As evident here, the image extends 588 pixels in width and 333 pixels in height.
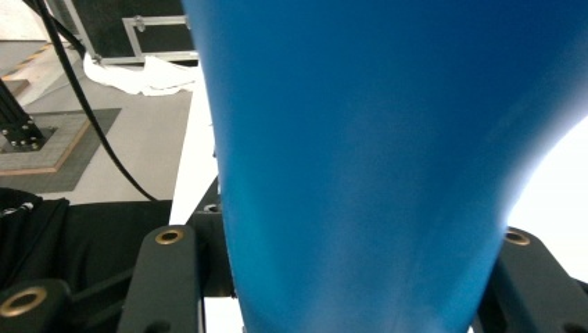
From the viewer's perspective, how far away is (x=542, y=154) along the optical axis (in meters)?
0.047

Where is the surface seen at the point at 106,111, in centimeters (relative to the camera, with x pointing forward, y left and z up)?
(161.7, 101.2, 29.3)

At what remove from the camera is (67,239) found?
342 mm

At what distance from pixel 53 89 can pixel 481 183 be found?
231.2 cm

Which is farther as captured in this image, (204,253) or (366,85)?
(204,253)

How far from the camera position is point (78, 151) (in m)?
1.370

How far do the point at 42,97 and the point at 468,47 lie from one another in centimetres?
225.1

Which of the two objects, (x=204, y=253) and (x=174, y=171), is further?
(x=174, y=171)

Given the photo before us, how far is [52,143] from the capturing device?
1.377 m

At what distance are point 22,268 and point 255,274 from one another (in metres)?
0.359

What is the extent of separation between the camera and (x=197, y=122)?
35.3 cm

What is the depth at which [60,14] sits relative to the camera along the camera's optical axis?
1848 millimetres

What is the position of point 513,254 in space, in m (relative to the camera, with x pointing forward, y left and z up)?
(0.069, -0.051, -0.020)

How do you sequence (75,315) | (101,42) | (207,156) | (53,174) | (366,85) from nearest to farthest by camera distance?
(366,85)
(75,315)
(207,156)
(53,174)
(101,42)

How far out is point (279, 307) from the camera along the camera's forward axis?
0.208ft

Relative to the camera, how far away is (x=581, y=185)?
27.3cm

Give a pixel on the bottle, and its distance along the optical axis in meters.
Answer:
(375, 154), 0.042 meters

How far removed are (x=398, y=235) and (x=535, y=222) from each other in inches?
10.44
